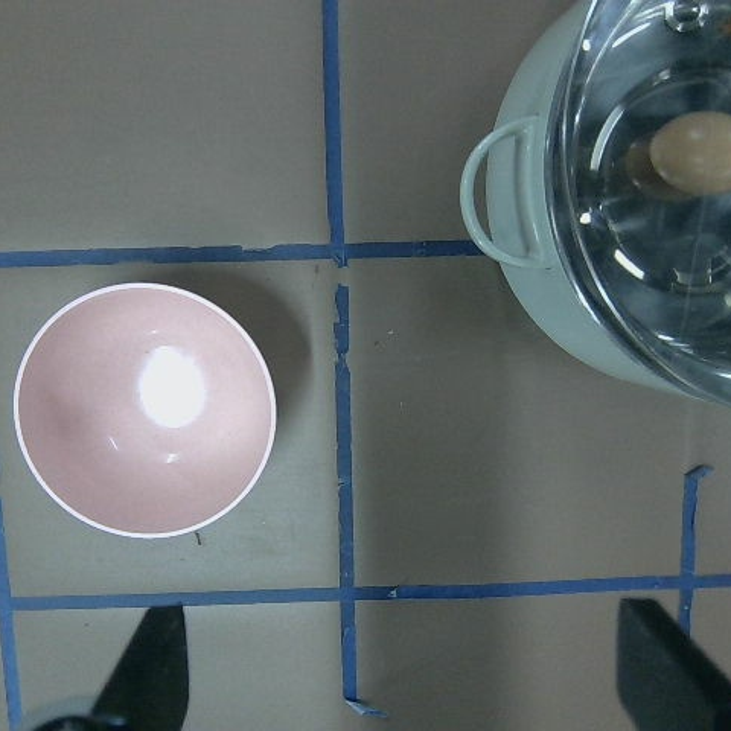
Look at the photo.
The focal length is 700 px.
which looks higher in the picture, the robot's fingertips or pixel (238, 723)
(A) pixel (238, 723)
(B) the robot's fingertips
B

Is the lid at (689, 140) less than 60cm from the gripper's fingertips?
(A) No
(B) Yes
B

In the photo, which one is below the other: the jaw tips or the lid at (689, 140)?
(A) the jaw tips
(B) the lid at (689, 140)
A

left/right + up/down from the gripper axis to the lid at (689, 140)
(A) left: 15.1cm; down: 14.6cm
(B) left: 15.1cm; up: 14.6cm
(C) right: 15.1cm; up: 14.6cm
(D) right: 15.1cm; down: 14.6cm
C

